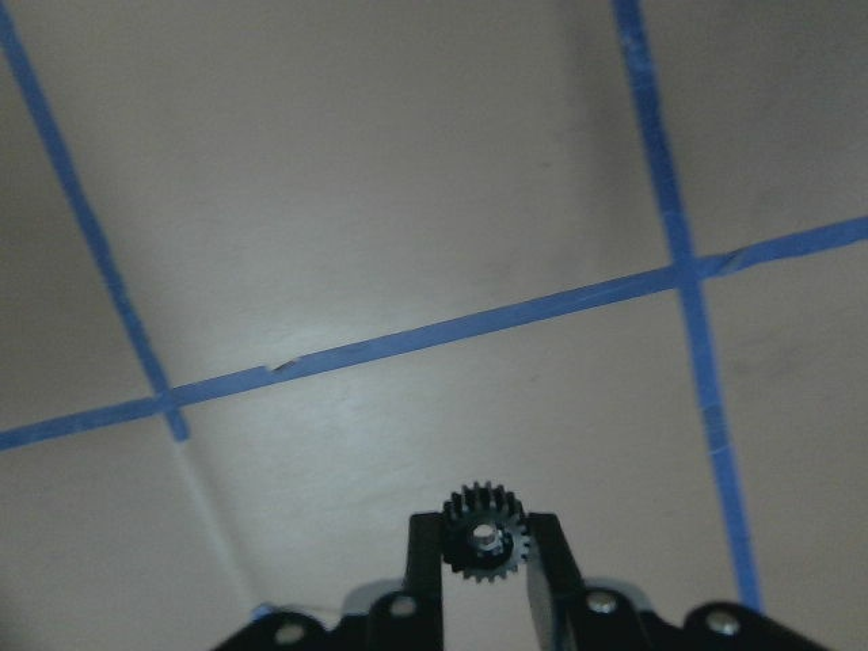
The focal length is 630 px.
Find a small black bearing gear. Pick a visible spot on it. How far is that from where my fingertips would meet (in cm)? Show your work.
Where the fingertips would meet: at (483, 552), depth: about 16.0 cm
Small black bearing gear: at (486, 541), depth: about 15.4 cm
Ahead = object depth - fingertip depth = 15.4 - 16.0 = -0.6 cm
Right of the fingertips: about 0.0 cm
Down from the fingertips: about -0.5 cm
Straight-line distance = sqrt(ahead^2 + right^2 + down^2) = sqrt((-0.6)^2 + 0.0^2 + (-0.5)^2) = 0.8 cm
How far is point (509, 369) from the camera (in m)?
0.284
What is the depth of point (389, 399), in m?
0.294
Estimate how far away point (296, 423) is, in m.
0.302
